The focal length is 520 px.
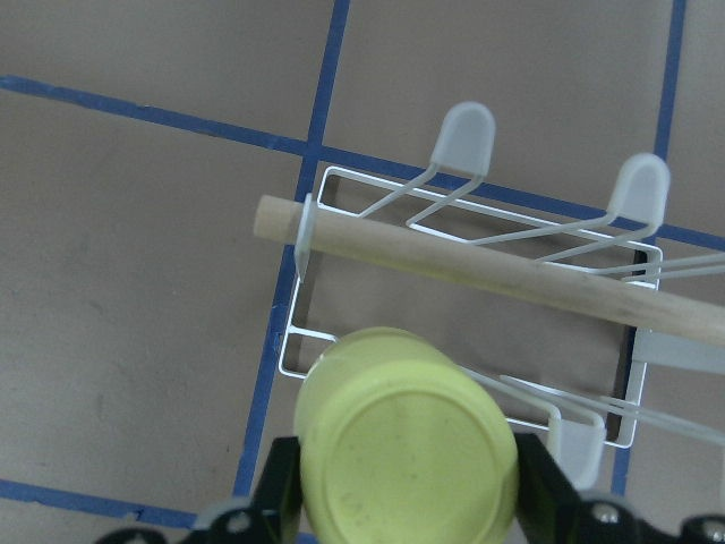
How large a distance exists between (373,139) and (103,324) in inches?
8.01

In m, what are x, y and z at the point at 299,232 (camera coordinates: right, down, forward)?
(-0.021, -0.011, 0.158)

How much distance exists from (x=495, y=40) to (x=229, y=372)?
28.2 cm

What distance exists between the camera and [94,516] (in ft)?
1.005

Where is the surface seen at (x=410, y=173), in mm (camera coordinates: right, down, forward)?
(27, -62, 345)

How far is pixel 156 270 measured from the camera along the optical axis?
32.2 cm

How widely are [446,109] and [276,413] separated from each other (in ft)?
0.739

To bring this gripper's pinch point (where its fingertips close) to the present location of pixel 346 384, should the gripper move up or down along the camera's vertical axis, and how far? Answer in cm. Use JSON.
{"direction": "up", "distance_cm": 2.9}

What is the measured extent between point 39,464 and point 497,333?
0.289 metres

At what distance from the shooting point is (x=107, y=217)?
32.2cm

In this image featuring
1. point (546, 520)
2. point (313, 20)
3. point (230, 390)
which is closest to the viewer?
point (546, 520)

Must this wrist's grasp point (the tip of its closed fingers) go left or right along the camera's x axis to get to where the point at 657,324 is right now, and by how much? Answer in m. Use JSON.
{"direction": "right", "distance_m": 0.084}

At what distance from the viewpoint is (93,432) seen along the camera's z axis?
31.0cm

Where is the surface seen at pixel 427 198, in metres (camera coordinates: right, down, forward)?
(0.038, -0.046, 0.342)

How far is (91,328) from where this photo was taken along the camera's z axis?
1.035ft

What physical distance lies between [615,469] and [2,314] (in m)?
0.394

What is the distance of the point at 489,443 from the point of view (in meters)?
0.139

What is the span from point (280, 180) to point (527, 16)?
0.207m

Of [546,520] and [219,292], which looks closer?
[546,520]

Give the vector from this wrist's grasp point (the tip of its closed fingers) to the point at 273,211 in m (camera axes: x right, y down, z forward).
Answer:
(-0.040, -0.078, 0.000)

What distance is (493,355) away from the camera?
1.110 feet

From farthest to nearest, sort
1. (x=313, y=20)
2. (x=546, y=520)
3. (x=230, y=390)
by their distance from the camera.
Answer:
(x=313, y=20)
(x=230, y=390)
(x=546, y=520)

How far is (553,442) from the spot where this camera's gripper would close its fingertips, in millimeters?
58

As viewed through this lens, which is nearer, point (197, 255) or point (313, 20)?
point (197, 255)

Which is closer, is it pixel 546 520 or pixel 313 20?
pixel 546 520

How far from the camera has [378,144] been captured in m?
0.344

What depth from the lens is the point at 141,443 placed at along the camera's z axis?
0.312 m
